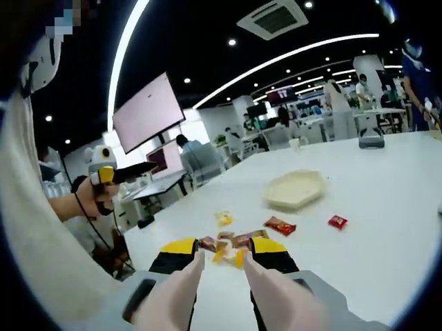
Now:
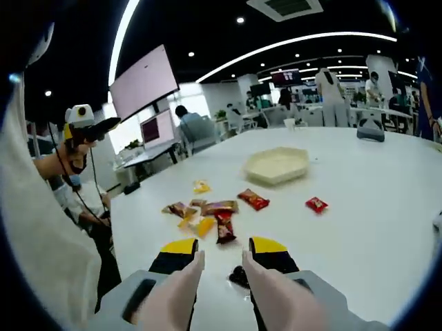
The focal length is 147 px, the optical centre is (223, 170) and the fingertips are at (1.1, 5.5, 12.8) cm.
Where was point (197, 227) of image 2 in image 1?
[234, 260]
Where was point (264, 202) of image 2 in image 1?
[291, 227]
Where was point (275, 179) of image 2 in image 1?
[297, 204]
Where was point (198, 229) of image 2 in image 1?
[235, 261]
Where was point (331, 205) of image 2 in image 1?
[350, 220]
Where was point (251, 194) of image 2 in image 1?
[277, 221]
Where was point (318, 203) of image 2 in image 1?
[339, 221]
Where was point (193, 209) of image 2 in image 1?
[223, 242]
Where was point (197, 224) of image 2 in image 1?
[233, 257]
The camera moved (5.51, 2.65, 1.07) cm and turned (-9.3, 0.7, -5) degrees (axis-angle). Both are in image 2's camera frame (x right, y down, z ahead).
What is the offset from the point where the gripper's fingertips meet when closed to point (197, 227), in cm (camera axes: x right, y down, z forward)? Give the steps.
Match in image 1: (234, 260)
Lens distortion: too large to triangulate
Estimated depth ≈ 26.6 cm
Right of the camera ≈ -5.1 cm
Down from the camera ≈ 11.0 cm
Offset = (right, down, depth) - fingertips = (-5.1, 11.0, 26.6) - (1.1, 5.5, 12.8) = (-6.2, 5.5, 13.8) cm
Between the fingers? no
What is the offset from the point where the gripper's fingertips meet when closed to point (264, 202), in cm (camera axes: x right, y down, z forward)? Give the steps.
Match in image 1: (291, 227)
Lens distortion: too large to triangulate
Estimated depth ≈ 29.1 cm
Right of the camera ≈ 8.4 cm
Down from the camera ≈ 6.6 cm
Offset = (right, down, depth) - fingertips = (8.4, 6.6, 29.1) - (1.1, 5.5, 12.8) = (7.3, 1.1, 16.3) cm
Between the fingers? no
